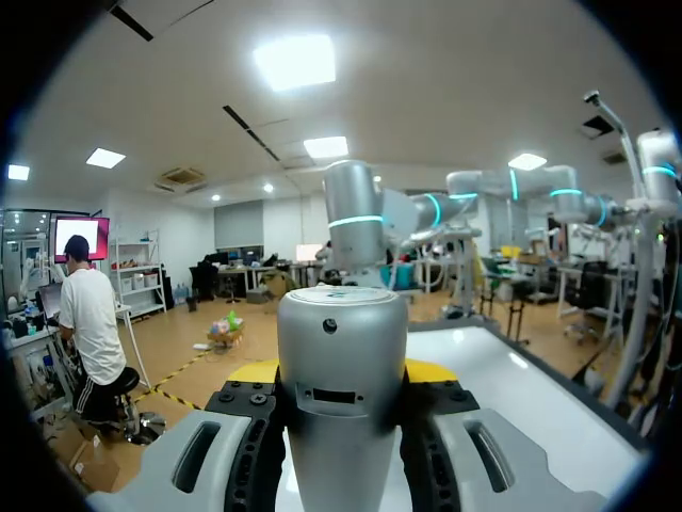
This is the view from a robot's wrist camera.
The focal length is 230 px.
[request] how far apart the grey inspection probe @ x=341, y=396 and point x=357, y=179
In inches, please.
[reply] 14.0 inches
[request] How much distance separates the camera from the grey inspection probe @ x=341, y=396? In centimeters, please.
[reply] 6.9 centimeters
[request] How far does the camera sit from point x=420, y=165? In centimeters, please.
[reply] 375.6 centimeters
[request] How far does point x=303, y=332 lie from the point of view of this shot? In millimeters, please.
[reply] 72 millimeters
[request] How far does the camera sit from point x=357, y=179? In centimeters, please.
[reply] 36.9 centimeters
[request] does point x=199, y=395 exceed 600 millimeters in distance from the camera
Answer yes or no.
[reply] yes
